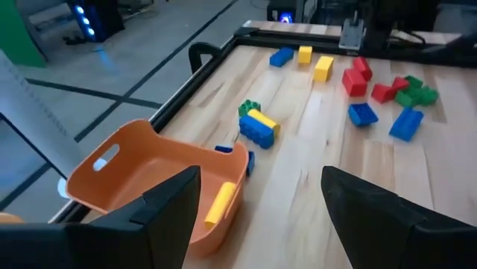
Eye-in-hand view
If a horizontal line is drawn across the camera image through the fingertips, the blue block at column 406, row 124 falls above it.
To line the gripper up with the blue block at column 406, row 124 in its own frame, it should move 26.5 cm to the right and 6.1 cm down.
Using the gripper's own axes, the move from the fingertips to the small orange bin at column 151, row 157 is 15.8 cm to the left, 11.2 cm down and 26.5 cm forward.
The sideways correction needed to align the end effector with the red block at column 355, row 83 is 21.4 cm to the right.
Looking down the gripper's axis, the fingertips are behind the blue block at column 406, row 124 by 28.6 cm.
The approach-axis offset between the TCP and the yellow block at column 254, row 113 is 32.7 cm.
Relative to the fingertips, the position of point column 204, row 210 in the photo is lower.
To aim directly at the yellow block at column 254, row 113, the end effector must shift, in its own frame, down.
